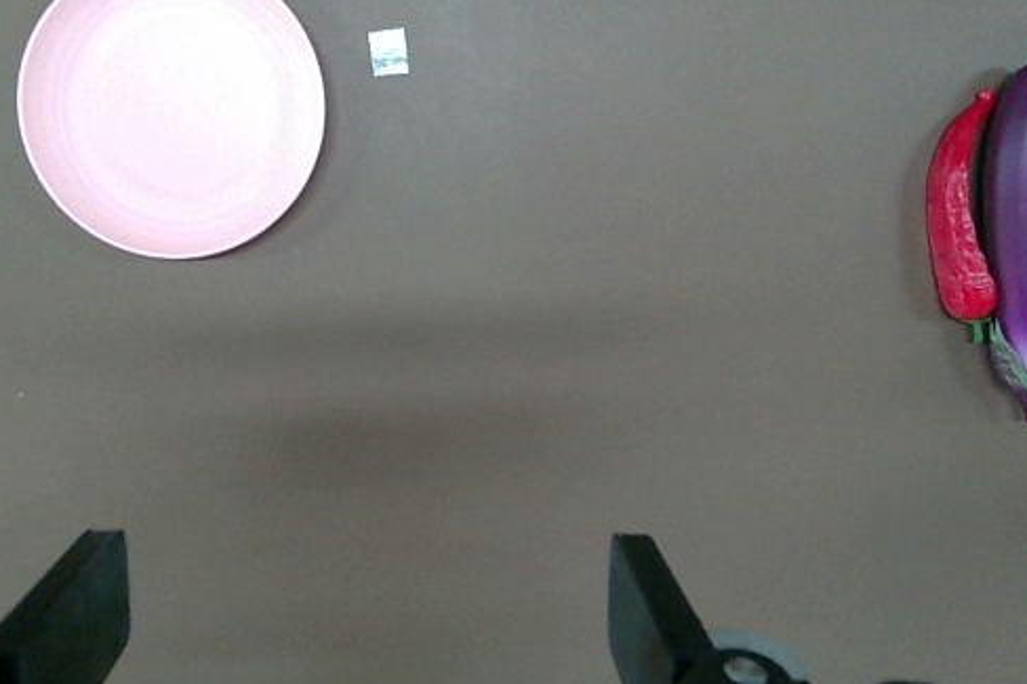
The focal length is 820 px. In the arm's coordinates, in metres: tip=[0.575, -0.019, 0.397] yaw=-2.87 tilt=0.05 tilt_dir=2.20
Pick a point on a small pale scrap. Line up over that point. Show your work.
Small pale scrap: at (386, 43)
Where the gripper would land: (399, 257)
Error right in the image ≈ -0.006 m
Error up in the image ≈ 0.145 m
Image right, in the arm's axes = (cos(yaw), sin(yaw)) = (cos(-2.87), sin(-2.87)) = (-0.963, -0.268)
Image up, in the arm's axes = (-sin(yaw), cos(yaw)) = (0.268, -0.963)
Move = error right × image right + error up × image up = -0.006 × (-0.963, -0.268) + 0.145 × (0.268, -0.963) = (0.045, -0.138) m
Goal = tip + move = (0.575, -0.019) + (0.045, -0.138) = (0.620, -0.157) m
Distance to move = √(0.045² + (-0.138)²) = 0.145 m
Already lined up (within 0.02 m)? 0.145 ≥ 0.02, so no
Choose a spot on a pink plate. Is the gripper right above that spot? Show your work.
Pink plate: at (171, 85)
Where the gripper would land: (399, 257)
Error right in the image ≈ -0.149 m
Error up in the image ≈ 0.119 m
Image right, in the arm's axes = (cos(yaw), sin(yaw)) = (cos(-2.87), sin(-2.87)) = (-0.963, -0.268)
Image up, in the arm's axes = (-sin(yaw), cos(yaw)) = (0.268, -0.963)
Move = error right × image right + error up × image up = -0.149 × (-0.963, -0.268) + 0.119 × (0.268, -0.963) = (0.175, -0.075) m
Goal = tip + move = (0.575, -0.019) + (0.175, -0.075) = (0.750, -0.094) m
Distance to move = √(0.175² + (-0.075)²) = 0.190 m
Lined up (within 0.02 m)? 0.190 ≥ 0.02, so no
